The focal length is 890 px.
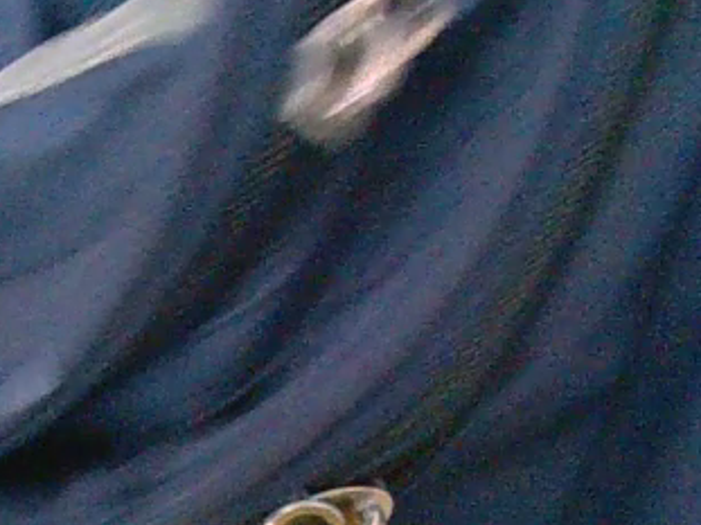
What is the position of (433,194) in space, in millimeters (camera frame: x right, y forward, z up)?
(9, 95, 7)

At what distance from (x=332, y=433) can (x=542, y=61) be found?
0.147 ft

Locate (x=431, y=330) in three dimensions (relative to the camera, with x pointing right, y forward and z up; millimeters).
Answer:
(8, 91, -7)

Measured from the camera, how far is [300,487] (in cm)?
8.8

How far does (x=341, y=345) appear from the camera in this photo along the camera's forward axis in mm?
91

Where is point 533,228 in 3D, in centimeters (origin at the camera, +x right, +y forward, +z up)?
(1.9, 9.5, 0.3)

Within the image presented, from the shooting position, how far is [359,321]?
0.092 meters

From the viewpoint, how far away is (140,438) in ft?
0.307

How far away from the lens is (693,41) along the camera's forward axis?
0.110 m

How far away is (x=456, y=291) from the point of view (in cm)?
9.1

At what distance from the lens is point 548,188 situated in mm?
96

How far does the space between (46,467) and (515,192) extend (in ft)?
0.190

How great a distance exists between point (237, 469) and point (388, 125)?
0.130ft

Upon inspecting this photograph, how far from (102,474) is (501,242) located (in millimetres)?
48

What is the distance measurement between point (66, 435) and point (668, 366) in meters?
0.080

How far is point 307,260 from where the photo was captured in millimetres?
95

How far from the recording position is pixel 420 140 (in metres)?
0.097
